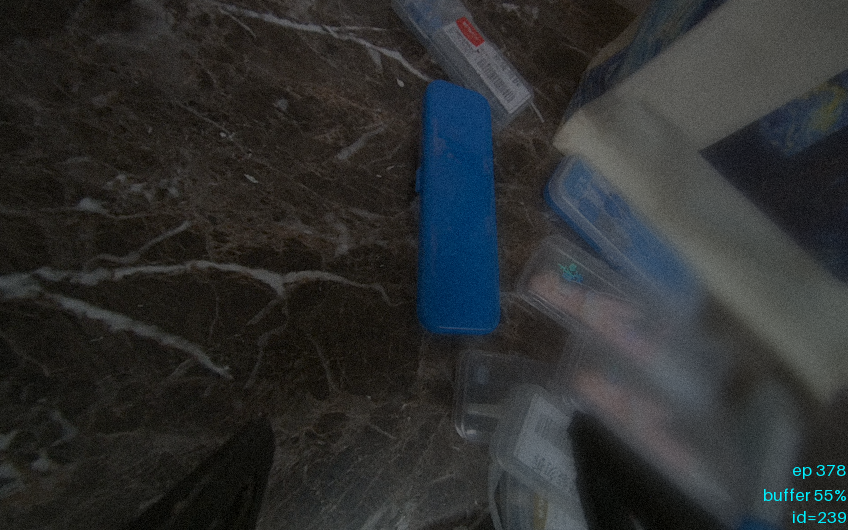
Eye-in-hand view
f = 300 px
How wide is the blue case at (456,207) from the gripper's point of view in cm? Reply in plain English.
I'd say 5.2 cm.

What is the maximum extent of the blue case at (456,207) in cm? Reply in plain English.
About 15.8 cm.

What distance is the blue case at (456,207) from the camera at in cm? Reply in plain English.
Roughly 18.6 cm.

